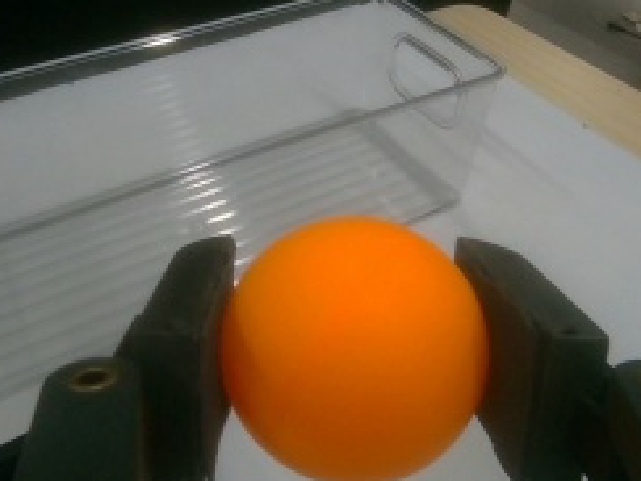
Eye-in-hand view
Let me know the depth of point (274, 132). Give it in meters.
0.322m
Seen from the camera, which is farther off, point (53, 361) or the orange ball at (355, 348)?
point (53, 361)
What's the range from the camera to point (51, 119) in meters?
0.244m
